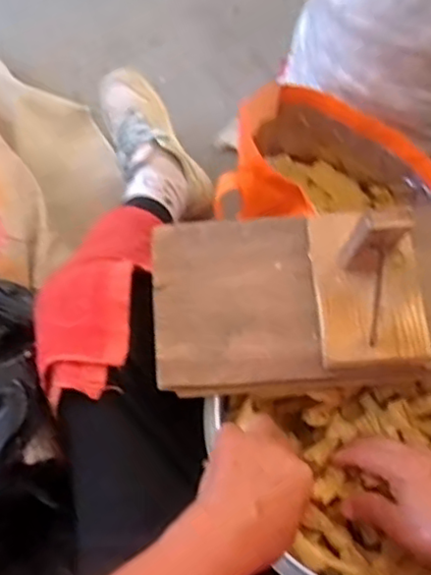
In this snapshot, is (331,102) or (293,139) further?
(293,139)

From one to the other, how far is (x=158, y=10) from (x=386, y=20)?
561mm

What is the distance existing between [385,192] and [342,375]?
0.309 meters

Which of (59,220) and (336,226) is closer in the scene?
(336,226)

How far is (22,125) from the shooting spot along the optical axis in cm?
97.7

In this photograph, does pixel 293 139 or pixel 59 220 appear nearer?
pixel 293 139

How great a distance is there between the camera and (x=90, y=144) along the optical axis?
3.327ft

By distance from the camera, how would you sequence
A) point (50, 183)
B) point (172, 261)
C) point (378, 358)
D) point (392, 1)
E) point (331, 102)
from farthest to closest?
point (50, 183)
point (331, 102)
point (392, 1)
point (172, 261)
point (378, 358)

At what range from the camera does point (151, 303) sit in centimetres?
57.1

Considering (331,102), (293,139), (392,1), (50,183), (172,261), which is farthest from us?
(50,183)

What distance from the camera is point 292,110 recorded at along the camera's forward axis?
751 millimetres

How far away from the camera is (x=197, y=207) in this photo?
906mm

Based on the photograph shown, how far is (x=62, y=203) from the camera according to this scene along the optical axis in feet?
3.289

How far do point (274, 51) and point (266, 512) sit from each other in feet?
2.787

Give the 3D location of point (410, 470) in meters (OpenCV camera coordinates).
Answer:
(0.152, 0.141, 0.513)

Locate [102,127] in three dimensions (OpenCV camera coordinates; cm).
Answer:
(-18.4, -26.2, 103.7)

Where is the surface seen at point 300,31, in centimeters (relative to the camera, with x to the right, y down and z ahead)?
(11.2, -33.7, 83.5)

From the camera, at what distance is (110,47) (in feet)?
3.598

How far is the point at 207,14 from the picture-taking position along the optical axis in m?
1.132

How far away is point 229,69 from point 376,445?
29.73 inches

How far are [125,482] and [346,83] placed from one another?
51.6 cm

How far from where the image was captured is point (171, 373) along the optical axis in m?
0.536

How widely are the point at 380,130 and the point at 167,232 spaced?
0.914 feet
